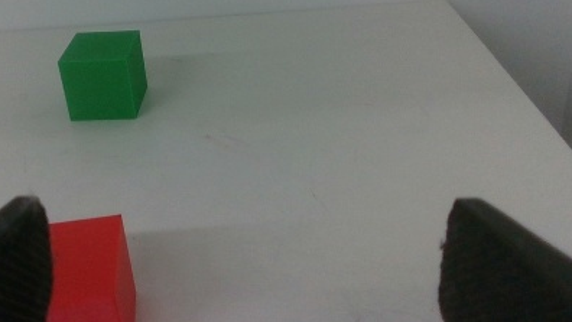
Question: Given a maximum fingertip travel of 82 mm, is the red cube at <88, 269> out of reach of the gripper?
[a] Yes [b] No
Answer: a

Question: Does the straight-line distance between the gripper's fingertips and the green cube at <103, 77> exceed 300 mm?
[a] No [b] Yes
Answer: b

